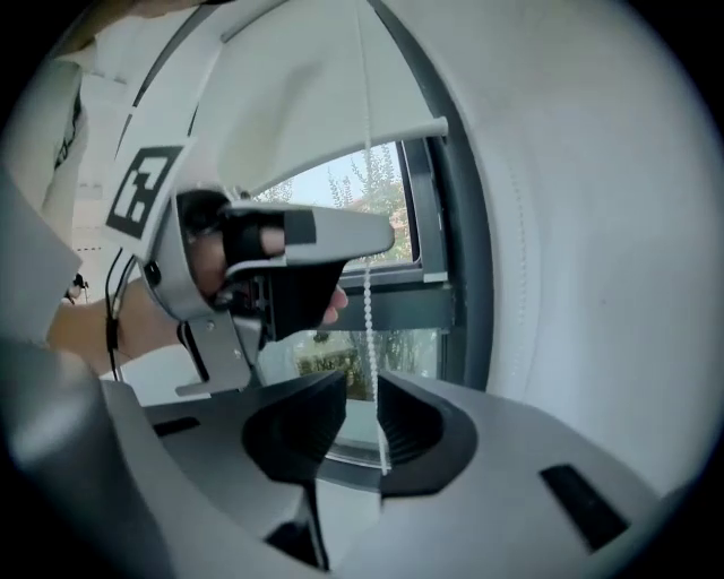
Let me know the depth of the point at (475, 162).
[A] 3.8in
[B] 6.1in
[B] 6.1in
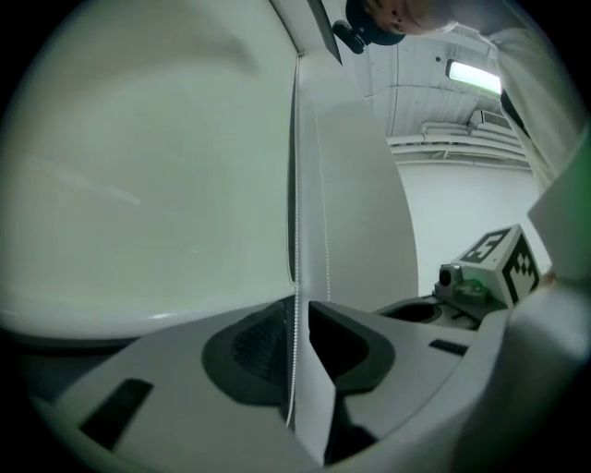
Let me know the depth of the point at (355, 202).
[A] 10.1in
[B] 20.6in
[A] 10.1in
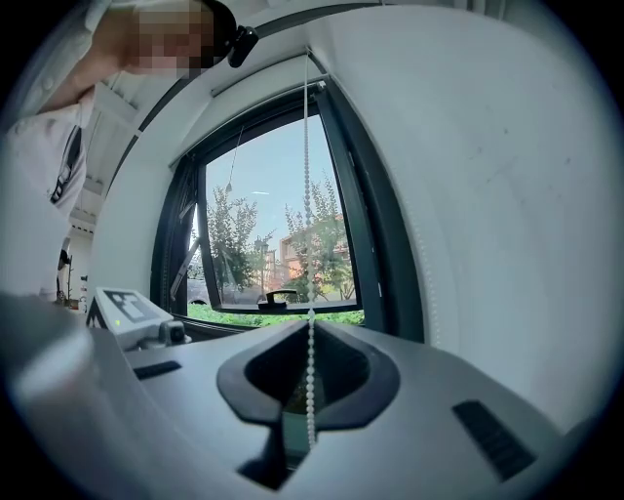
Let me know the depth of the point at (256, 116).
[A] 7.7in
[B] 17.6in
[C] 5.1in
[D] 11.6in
[B] 17.6in
